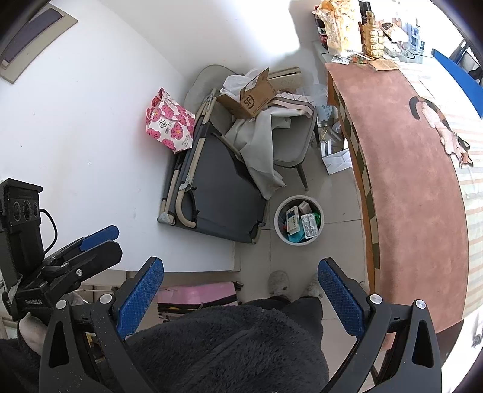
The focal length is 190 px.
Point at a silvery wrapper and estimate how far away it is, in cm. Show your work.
Location: (309, 223)
Edge pixels: (306, 214), (312, 237)
Size in pixels = √((312 - 306)² + (237 - 214)²) = 24 px
Physical size ≈ 10.9 cm
Depth = focal length · physical size / size in pixels = 190 · 10.9 / 24 = 86.3 cm
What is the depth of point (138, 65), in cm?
53.4
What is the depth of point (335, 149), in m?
1.085
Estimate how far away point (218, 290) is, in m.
0.936
